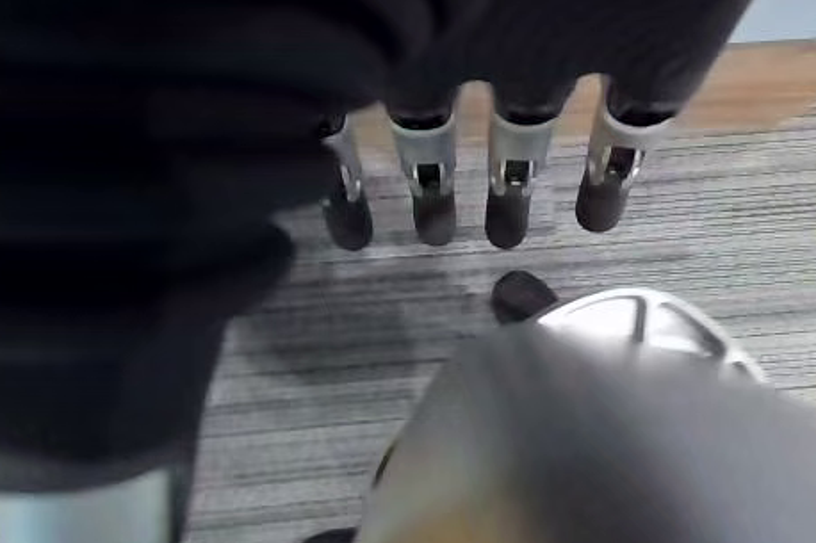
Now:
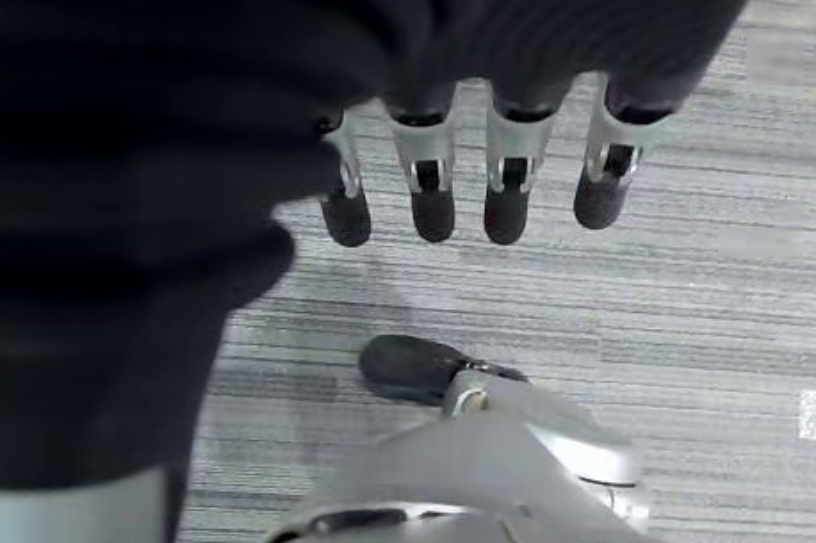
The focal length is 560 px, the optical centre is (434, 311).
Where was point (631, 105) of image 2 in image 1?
on the gripper
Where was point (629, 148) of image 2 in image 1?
on the gripper
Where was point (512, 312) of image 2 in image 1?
hidden
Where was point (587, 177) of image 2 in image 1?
on the gripper
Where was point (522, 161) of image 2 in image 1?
on the gripper
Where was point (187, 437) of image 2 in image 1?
on the gripper
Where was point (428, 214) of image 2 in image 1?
on the gripper
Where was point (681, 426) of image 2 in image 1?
out of view
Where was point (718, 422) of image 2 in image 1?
out of view
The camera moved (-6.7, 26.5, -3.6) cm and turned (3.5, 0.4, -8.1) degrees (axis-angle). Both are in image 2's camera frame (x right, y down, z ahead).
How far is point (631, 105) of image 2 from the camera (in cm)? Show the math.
Match in image 1: it moves with the camera, so can't triangulate
Estimated depth ≈ 12.1 cm
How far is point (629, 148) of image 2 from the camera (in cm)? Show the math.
Match in image 1: it moves with the camera, so can't triangulate
Estimated depth ≈ 14.6 cm
